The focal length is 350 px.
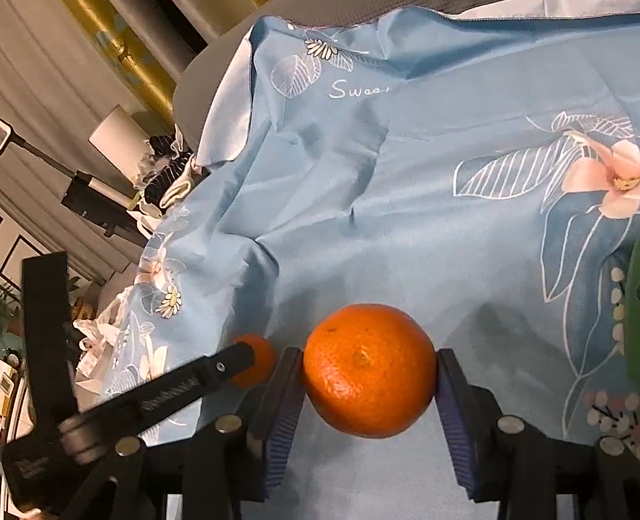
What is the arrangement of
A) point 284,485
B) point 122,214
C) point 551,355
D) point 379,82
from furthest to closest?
point 122,214 > point 379,82 > point 284,485 > point 551,355

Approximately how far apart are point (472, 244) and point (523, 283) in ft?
0.16

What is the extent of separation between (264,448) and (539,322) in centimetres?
16.7

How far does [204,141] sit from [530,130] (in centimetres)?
54.5

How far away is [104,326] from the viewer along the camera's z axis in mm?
666

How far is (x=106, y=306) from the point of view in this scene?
1.88 meters

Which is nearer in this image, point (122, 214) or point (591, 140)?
point (591, 140)

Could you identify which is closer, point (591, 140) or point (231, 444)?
point (231, 444)

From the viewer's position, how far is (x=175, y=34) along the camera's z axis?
89.5 cm

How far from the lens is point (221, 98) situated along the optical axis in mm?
541

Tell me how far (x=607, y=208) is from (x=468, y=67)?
32.1cm

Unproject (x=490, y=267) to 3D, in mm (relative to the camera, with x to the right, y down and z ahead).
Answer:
(108, 5, 206)

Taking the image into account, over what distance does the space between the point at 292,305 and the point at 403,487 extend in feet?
0.57

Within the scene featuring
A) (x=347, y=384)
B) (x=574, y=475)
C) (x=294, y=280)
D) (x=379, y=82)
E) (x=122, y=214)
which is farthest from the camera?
(x=122, y=214)

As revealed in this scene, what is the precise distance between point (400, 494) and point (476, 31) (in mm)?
494

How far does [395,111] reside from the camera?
0.38 meters

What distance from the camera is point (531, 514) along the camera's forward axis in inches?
1.62

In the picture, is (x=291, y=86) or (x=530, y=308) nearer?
(x=530, y=308)

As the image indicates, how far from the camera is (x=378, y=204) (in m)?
0.26

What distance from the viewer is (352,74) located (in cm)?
46.2

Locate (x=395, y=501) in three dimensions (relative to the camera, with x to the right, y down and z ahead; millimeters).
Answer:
(36, 133, 156)

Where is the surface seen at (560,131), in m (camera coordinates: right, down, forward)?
(0.191, -0.108, 0.222)

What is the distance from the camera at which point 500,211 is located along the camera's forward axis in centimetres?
21.4
